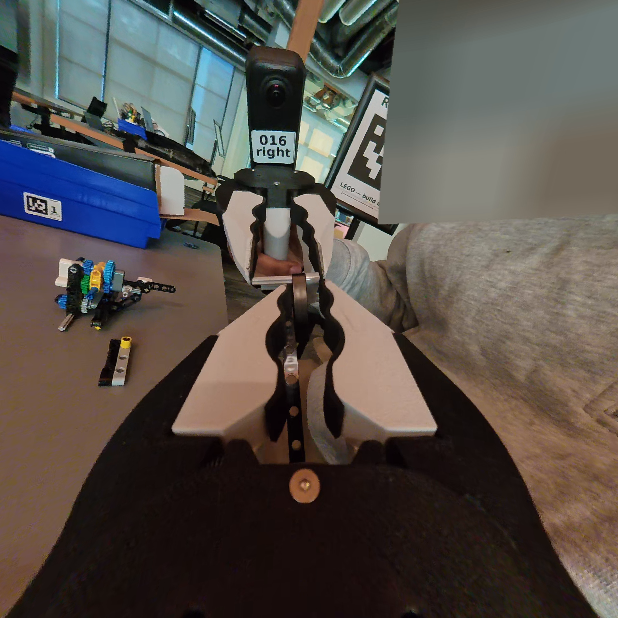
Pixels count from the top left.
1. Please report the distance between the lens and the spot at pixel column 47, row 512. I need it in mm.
130 millimeters from the camera.
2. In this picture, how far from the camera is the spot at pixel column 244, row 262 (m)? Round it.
Close to 0.15 meters.
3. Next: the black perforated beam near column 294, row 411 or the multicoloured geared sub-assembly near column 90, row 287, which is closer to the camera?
Should be the black perforated beam.
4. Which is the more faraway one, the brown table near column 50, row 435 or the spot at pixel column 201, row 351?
The brown table near column 50, row 435 is more distant.
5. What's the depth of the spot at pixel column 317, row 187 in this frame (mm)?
Approximately 234 millimeters.
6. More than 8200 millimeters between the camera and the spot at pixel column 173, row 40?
No.
